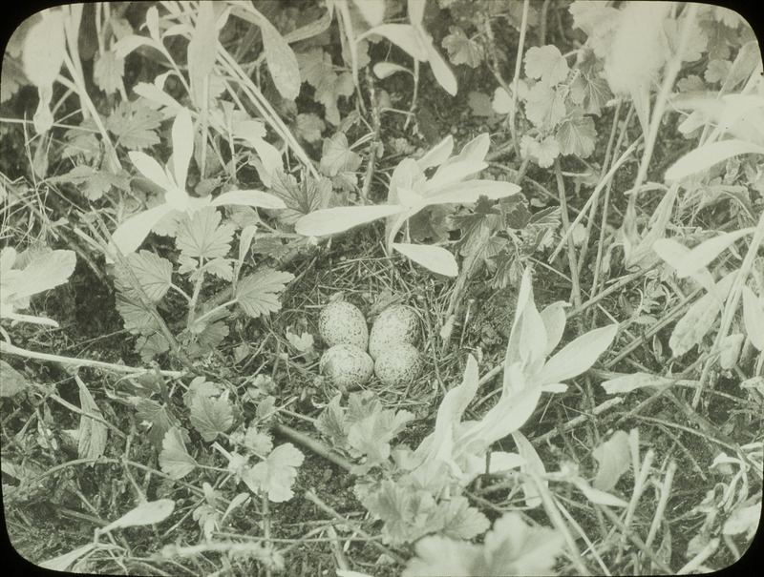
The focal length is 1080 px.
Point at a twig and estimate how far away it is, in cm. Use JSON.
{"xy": [570, 237], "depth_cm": 57.1}
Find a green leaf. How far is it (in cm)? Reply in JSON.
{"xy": [341, 218], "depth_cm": 55.1}
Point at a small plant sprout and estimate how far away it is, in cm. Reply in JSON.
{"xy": [417, 198], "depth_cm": 53.8}
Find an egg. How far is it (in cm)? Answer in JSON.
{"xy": [393, 329], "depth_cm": 57.6}
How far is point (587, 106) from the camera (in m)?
0.560
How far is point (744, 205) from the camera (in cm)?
55.4
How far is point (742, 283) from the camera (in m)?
0.532
